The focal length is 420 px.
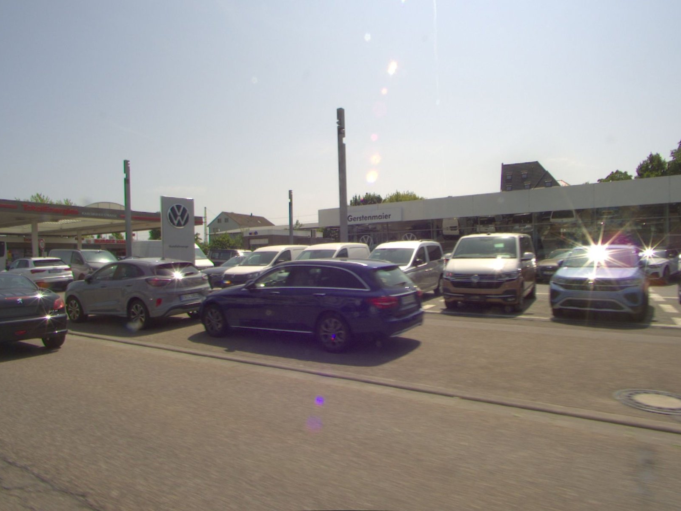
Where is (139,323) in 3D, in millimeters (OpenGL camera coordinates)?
(-4468, -1457, -9314)

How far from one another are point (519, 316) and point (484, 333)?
7.19 feet

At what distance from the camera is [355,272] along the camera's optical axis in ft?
22.3

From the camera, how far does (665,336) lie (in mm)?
7373

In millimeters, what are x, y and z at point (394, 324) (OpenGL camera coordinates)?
(841, -1022, -6435)

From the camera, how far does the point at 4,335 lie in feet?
20.8

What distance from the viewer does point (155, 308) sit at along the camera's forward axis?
9.11 m

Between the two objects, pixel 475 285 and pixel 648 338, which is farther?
pixel 475 285

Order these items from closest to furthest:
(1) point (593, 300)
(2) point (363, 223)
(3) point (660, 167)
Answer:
(1) point (593, 300), (2) point (363, 223), (3) point (660, 167)

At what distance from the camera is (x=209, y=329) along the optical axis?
8334 millimetres

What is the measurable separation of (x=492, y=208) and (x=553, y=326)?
15253 millimetres

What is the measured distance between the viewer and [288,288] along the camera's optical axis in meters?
7.47

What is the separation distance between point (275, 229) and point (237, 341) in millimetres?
47574

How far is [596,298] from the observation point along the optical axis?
8347 mm

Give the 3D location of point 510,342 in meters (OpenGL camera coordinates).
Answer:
(2.94, -1.44, -7.17)

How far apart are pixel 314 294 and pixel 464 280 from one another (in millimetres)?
4801

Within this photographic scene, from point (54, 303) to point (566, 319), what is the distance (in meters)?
10.0

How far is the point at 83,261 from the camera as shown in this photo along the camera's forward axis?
68.5ft

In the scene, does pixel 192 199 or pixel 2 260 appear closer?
pixel 192 199

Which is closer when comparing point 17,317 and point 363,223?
point 17,317

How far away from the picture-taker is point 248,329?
778 cm

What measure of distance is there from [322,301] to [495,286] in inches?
193

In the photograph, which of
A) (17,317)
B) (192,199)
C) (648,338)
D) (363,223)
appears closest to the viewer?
(17,317)
